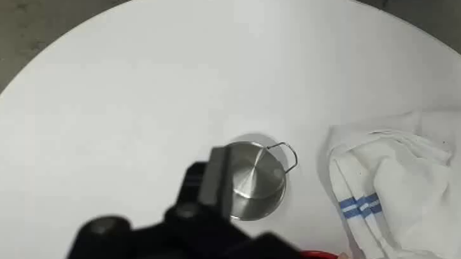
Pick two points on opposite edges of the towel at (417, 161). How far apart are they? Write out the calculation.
Physical size ≈ 16.9 cm
Edge pixels: (414, 111), (423, 256)
Size in the image = √((423 - 414)² + (256 - 111)²) = 145 px
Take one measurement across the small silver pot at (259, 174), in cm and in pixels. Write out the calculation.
Physical size ≈ 8.9 cm
Edge pixels: (263, 145), (265, 216)
Size in the image = √((265 - 263)² + (216 - 145)²) = 71 px
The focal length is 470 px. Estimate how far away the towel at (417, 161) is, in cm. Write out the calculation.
Distance from the camera = focal length × physical size / size in the image = 470 × 16.9 / 145 = 54.8 cm
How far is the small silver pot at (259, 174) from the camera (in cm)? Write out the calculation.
Distance from the camera = focal length × physical size / size in the image = 470 × 8.9 / 71 = 58.9 cm
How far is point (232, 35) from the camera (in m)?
0.594
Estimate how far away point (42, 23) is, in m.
1.464
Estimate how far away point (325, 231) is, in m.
0.613
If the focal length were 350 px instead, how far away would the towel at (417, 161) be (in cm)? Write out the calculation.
Distance from the camera = focal length × physical size / size in the image = 350 × 16.9 / 145 = 40.8 cm
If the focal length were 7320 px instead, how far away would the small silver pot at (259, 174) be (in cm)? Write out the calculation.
Distance from the camera = focal length × physical size / size in the image = 7320 × 8.9 / 71 = 917.6 cm
